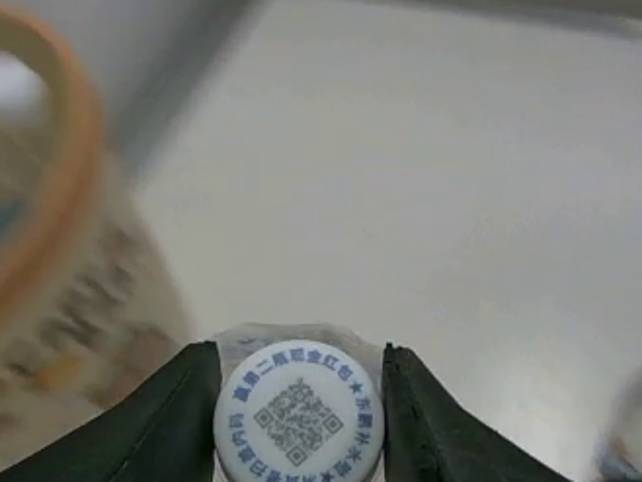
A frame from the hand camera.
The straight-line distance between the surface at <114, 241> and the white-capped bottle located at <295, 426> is 314 millimeters.
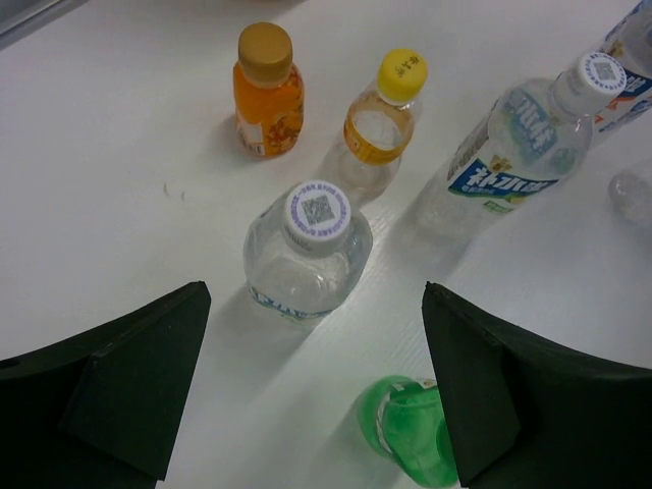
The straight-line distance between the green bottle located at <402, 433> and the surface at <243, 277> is 189 millimeters.
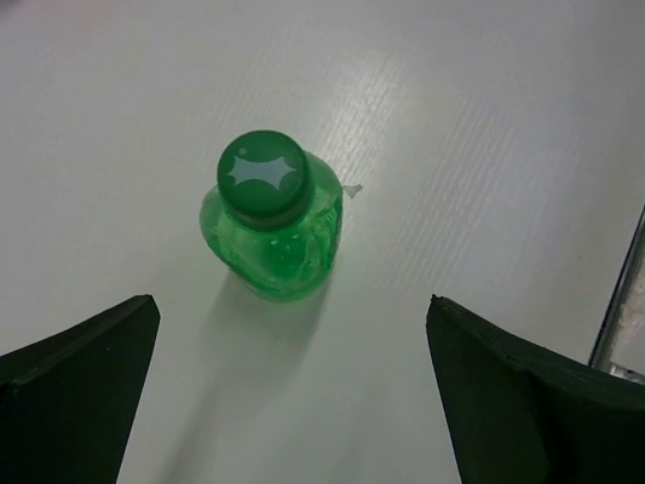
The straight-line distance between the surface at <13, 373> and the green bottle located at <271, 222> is 83 millimeters.
